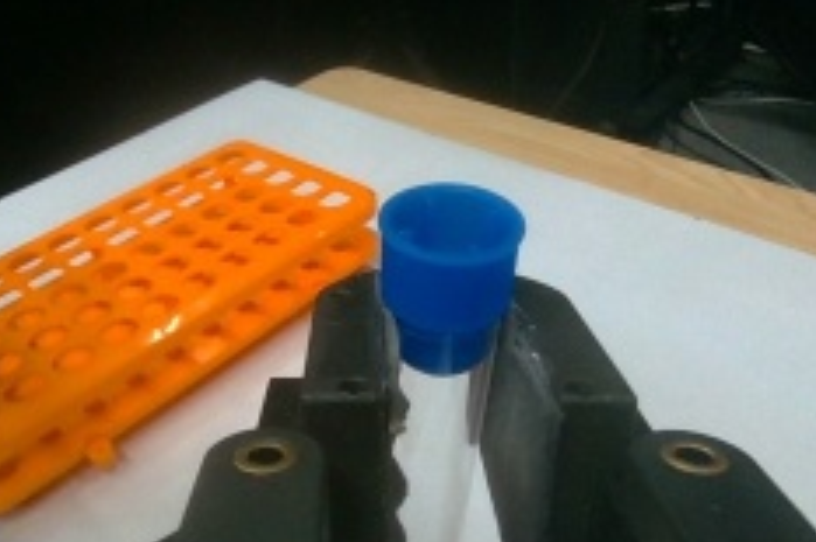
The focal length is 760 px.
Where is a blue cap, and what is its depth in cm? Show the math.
Position in the image: (450, 225)
Edges: (451, 183), (451, 372)
Span in pixels = 372 − 183 = 189 px
Actual span ≈ 2.0 cm
Distance = focal length × actual span ÷ span in pixels = 760 × 2.0 ÷ 189 = 8.0 cm
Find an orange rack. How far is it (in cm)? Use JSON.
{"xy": [106, 312], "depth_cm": 35.0}
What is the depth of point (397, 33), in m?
1.693
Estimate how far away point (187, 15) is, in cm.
131.2
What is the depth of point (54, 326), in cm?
34.2
